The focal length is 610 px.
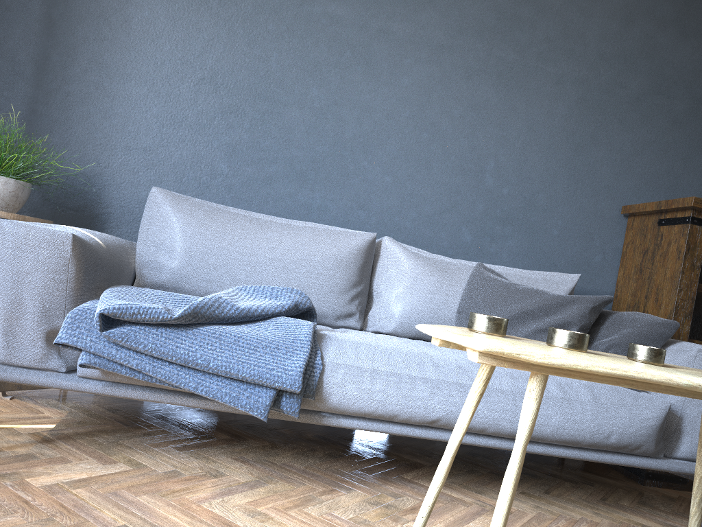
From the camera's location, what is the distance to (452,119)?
2691 mm

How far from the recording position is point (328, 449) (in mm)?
2124

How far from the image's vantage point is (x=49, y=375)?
153cm

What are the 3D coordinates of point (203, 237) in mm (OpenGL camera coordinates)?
(-513, 126, -2121)

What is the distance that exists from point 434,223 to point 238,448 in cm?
130

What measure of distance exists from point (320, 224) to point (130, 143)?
828mm

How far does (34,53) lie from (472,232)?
1929mm

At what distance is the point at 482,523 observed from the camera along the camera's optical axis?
1682 millimetres

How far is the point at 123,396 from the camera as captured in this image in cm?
155

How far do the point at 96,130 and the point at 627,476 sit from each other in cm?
259

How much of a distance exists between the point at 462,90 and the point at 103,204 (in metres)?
1.60

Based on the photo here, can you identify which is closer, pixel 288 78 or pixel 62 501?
pixel 62 501

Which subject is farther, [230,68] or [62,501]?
[230,68]

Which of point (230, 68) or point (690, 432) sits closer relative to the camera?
point (690, 432)

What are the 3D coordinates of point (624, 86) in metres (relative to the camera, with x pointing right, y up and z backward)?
(1.28, 0.87, -2.85)

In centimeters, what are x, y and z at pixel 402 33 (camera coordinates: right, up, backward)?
(22, 104, -264)

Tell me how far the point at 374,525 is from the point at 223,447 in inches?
24.3

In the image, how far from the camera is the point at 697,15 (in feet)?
9.57

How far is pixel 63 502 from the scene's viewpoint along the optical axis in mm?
1336

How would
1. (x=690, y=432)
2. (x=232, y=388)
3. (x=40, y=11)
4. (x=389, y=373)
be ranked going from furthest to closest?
(x=40, y=11), (x=690, y=432), (x=389, y=373), (x=232, y=388)

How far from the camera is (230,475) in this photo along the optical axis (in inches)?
66.8

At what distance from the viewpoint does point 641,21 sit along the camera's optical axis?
9.38ft

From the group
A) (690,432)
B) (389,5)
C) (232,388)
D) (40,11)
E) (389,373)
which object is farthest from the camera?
(389,5)
